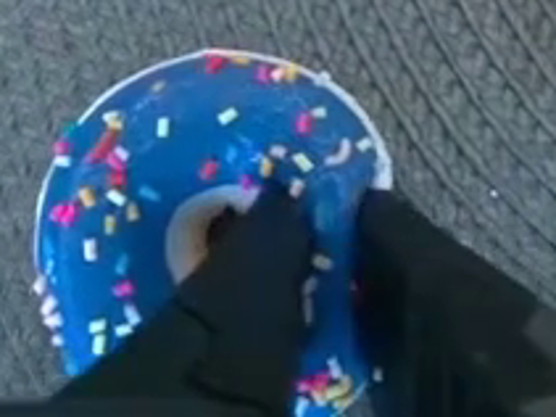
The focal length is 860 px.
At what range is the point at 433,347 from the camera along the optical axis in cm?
7.4

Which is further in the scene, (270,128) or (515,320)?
(270,128)

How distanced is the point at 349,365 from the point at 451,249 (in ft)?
0.07

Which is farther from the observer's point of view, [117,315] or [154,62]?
[154,62]

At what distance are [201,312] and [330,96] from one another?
0.136 ft

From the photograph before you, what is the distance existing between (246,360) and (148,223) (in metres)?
0.04

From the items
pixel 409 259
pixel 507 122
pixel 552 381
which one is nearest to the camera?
pixel 552 381

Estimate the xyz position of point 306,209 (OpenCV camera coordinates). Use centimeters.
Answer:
(0.3, 0.0, 10.4)

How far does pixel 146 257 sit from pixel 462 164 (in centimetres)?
4.7

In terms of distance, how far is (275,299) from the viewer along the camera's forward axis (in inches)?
3.20

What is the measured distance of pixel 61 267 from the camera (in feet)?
0.35

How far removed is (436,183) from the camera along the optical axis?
0.12 meters

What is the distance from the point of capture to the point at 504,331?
0.07m

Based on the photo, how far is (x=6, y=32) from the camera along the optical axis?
129mm

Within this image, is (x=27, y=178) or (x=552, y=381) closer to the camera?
(x=552, y=381)

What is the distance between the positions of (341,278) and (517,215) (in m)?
0.03

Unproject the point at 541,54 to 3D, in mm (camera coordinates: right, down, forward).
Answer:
(38, -22, 123)

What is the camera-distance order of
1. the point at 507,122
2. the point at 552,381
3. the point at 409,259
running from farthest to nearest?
1. the point at 507,122
2. the point at 409,259
3. the point at 552,381

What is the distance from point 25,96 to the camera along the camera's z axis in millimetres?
128

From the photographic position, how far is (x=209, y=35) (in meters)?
0.13

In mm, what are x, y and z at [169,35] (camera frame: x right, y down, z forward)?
(-16, -26, 127)

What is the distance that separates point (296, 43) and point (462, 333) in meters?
0.07

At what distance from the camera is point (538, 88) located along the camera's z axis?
0.405 feet
